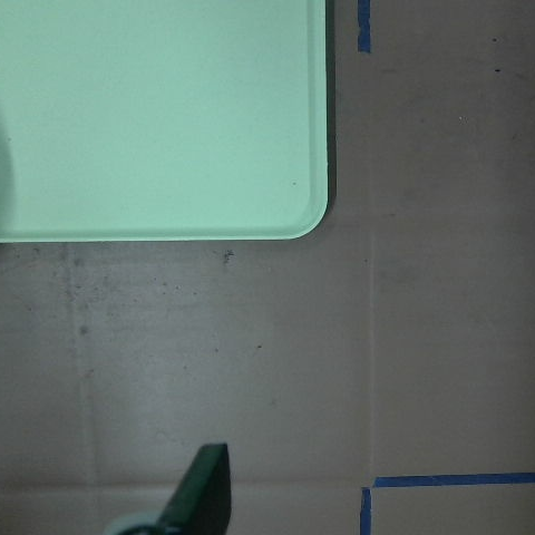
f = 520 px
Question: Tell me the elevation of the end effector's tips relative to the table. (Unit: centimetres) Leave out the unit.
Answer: 28.6

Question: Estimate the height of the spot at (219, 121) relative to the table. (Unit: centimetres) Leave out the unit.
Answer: 0.0

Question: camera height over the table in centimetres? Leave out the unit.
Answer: 43.6

